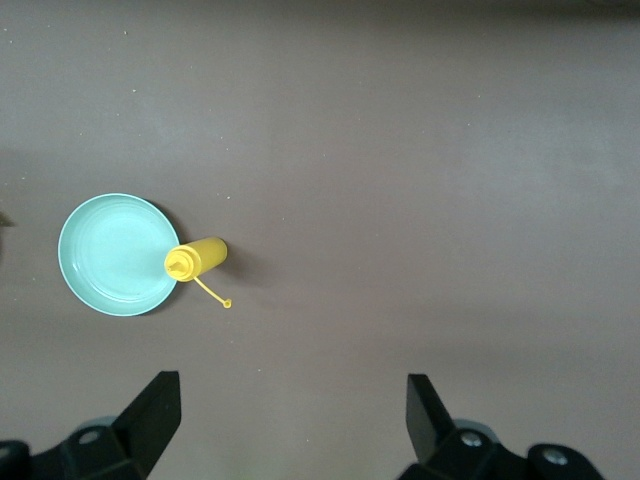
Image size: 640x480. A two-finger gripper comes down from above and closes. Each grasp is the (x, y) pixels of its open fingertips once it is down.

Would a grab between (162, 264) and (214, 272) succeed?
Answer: Yes

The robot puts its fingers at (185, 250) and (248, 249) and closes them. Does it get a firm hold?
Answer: No

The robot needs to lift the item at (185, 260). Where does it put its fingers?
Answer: [[178, 237], [200, 284]]

